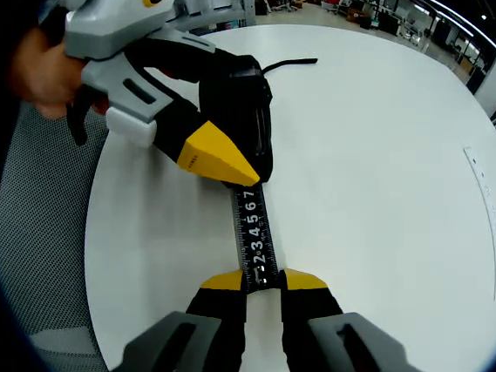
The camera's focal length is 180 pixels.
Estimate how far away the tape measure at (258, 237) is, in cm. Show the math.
Physical span ≈ 2.3 cm
Opposite edges: (237, 241), (270, 235)
Apparent span = √((270 - 237)² + (241 - 235)²) = 34 px
Distance from the camera = focal length · physical span / apparent span = 180 · 2.3 / 34 = 12.2 cm
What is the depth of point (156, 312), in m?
0.11
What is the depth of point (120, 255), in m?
0.13
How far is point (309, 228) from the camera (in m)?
0.14
